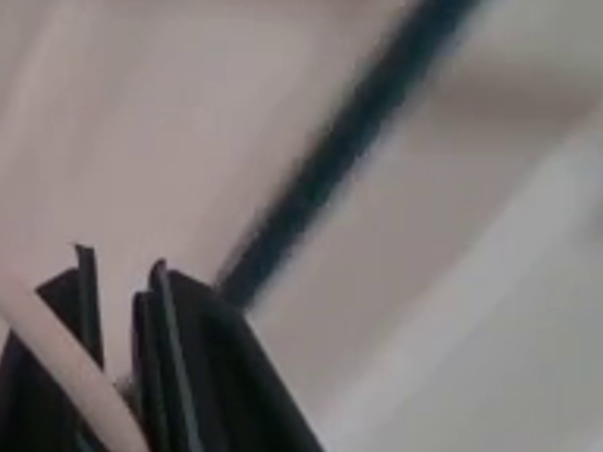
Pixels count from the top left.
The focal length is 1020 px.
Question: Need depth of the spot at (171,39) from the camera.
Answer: Roughly 58.5 centimeters from the viewpoint.

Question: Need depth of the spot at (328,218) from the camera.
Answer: Roughly 69.9 centimeters from the viewpoint.

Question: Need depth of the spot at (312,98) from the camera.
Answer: Roughly 63.9 centimeters from the viewpoint.

